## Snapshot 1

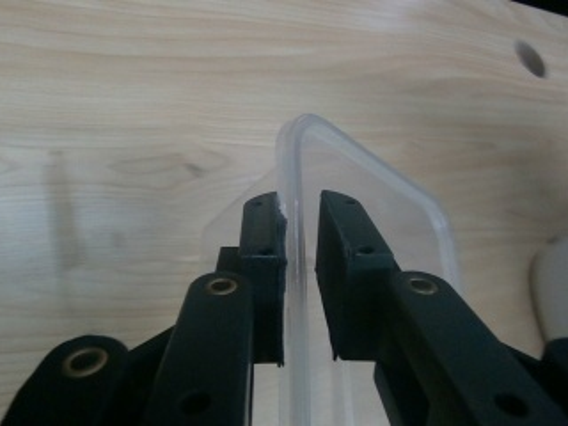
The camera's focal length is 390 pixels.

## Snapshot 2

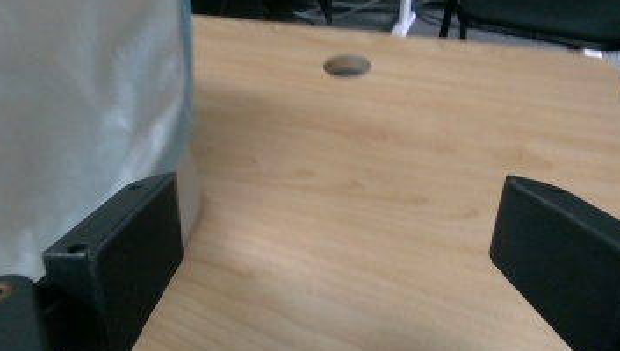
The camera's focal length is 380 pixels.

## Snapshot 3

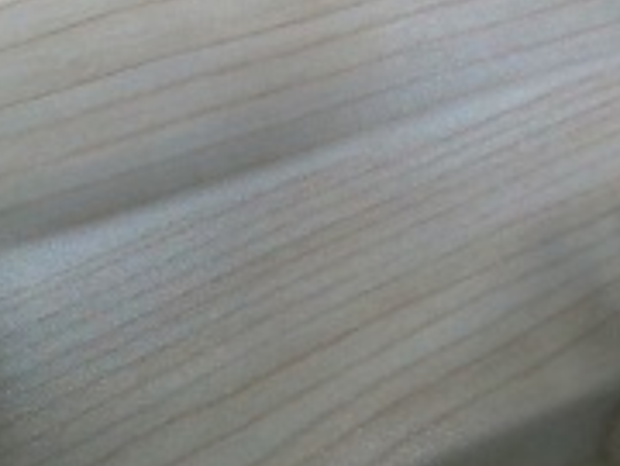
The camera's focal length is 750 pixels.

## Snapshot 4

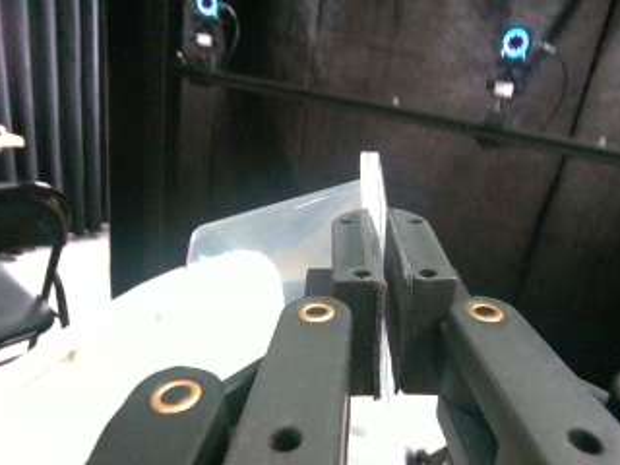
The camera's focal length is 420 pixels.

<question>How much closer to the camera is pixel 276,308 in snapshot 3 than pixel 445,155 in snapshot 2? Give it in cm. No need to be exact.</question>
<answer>20 centimeters</answer>
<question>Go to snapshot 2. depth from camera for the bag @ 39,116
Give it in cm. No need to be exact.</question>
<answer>about 12 centimeters</answer>
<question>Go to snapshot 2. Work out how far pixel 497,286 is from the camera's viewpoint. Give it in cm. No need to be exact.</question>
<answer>about 22 centimeters</answer>
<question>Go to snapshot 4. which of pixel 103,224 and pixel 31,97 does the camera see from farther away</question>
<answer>pixel 103,224</answer>
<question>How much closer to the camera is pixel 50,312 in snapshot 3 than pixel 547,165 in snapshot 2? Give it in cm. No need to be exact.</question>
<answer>19 centimeters</answer>
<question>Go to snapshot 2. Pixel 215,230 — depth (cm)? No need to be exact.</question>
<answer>about 26 centimeters</answer>
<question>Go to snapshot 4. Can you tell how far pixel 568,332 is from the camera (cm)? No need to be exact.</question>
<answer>about 110 centimeters</answer>
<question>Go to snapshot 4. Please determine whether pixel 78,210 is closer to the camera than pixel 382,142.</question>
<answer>no</answer>
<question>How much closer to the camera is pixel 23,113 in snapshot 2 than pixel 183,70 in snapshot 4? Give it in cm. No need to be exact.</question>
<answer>121 centimeters</answer>
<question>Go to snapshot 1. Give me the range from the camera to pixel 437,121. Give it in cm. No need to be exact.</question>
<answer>about 31 centimeters</answer>
